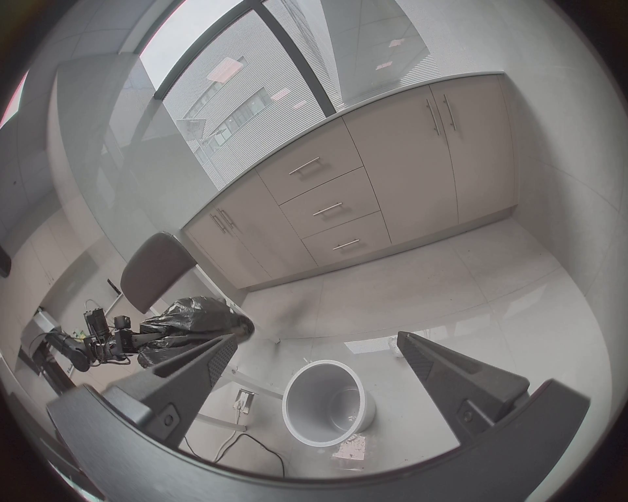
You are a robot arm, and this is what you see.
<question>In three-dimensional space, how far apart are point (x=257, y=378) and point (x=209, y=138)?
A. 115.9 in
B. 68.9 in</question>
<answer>B</answer>
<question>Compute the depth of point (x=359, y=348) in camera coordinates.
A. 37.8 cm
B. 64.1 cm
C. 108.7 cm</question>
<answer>B</answer>
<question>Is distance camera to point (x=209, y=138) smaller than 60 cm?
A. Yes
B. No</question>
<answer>B</answer>
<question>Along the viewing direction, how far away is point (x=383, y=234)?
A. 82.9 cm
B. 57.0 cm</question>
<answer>A</answer>
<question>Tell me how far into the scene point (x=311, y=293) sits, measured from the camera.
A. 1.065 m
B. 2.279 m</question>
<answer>A</answer>
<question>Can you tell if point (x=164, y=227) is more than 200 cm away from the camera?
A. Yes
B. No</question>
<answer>B</answer>
